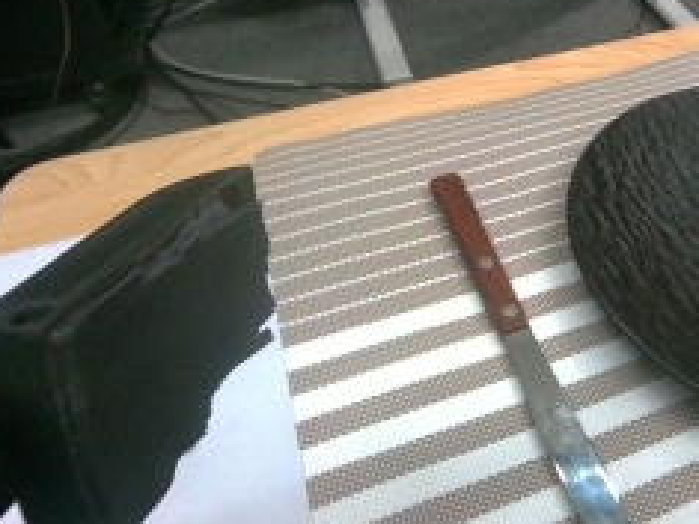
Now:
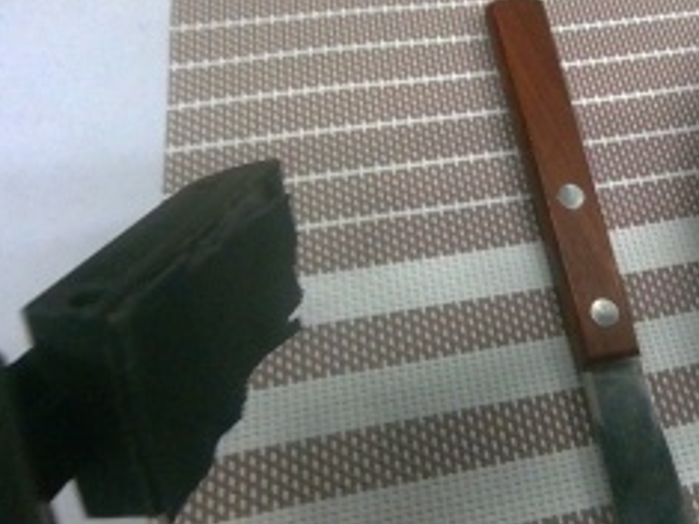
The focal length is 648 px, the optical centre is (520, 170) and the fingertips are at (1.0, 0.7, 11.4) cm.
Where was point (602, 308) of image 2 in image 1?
[508, 308]
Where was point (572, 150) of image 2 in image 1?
[485, 242]
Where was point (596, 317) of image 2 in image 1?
[506, 312]
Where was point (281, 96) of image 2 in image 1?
[319, 248]
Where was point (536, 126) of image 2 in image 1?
[465, 235]
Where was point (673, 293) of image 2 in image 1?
[548, 303]
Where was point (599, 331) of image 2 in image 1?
[508, 319]
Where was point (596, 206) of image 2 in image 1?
[501, 267]
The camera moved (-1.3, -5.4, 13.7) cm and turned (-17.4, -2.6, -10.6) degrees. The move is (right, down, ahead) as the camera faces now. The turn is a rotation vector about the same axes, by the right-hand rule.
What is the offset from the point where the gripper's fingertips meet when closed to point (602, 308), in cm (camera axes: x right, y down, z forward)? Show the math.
Match in image 1: (508, 308)
Lens distortion: small
Corrected for the turn = (508, 308) rotated by (17.4, 2.6, 10.6) degrees = (531, 108)
Shift in y = 108 - 308 = -200 px
Pixels from centre = 108 - 170 = -62 px
Depth = (focal length * move down - pixels from centre * move ahead) / shift = (648 * (-5.4) - (-62) * 13.7) / (-200) = (-3499.2 - (-849.4)) / (-200) = -2649.8 / (-200) = 13.2 cm
Right of the camera = (x - centre x) * depth / focal length = (602 - 520) * 13.2 / 648 = 1.7 cm
Down from the camera = (y - centre y) * depth / focal length = (308 - 170) * 13.2 / 648 = 2.8 cm
From the fingertips = (right, down, depth) - fingertips = (1.7, 2.8, 13.2) - (1.0, 0.7, 11.4) = (0.7, 2.1, 1.8) cm
Between the fingers? no
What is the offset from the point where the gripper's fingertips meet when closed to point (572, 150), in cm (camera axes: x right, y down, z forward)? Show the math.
Match in image 1: (485, 242)
Lens distortion: small
Corrected for the turn = (485, 242) rotated by (17.4, 2.6, 10.6) degrees = (520, 39)
Shift in y = 39 - 150 = -111 px
Pixels from centre = 39 - 170 = -131 px
Depth = (focal length * move down - pixels from centre * move ahead) / shift = (648 * (-5.4) - (-131) * 13.7) / (-111) = (-3499.2 - (-1794.7)) / (-111) = -1704.5 / (-111) = 15.4 cm
Right of the camera = (x - centre x) * depth / focal length = (572 - 520) * 15.4 / 648 = 1.2 cm
Down from the camera = (y - centre y) * depth / focal length = (150 - 170) * 15.4 / 648 = -0.5 cm
From the fingertips = (right, down, depth) - fingertips = (1.2, -0.5, 15.4) - (1.0, 0.7, 11.4) = (0.2, -1.2, 4.0) cm
Between the fingers? no
